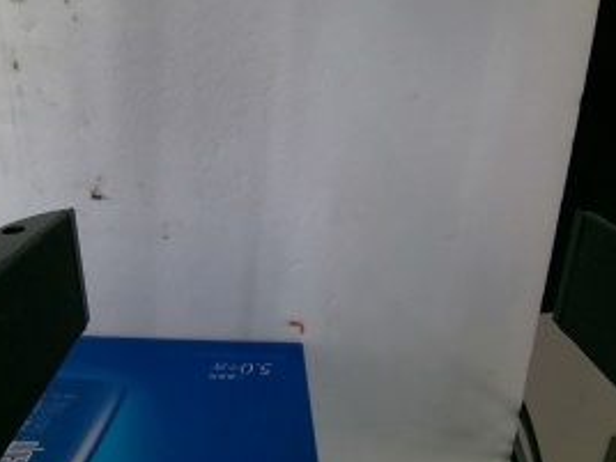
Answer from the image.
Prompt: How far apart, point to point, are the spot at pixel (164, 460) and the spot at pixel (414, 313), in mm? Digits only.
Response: 163

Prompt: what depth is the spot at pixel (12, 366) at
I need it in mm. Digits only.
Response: 72

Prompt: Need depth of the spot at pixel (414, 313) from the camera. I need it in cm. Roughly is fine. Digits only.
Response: 30

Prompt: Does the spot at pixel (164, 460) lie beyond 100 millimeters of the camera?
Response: Yes.

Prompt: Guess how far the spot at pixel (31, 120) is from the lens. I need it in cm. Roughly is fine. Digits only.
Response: 25

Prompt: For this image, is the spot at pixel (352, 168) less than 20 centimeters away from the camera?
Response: No.

